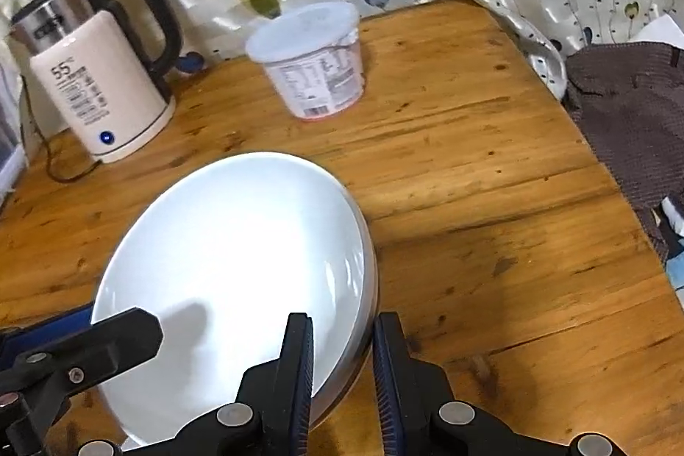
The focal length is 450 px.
measured depth of the white kettle: 19.0 inches
range to the wooden table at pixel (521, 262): 11.0 inches
depth of the white plate: 6.9 inches
farther from camera (the brown cloth vs the lidded white tub): the brown cloth
3D distance between the white plate at pixel (227, 254) and the white kettle at pixel (102, 85): 16.8 inches
the lidded white tub - width: 3.7 inches
